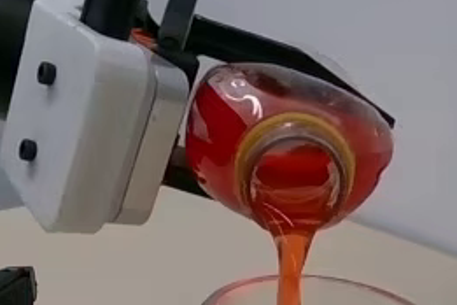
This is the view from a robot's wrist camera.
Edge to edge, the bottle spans 53 mm.
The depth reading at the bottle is 173 mm.
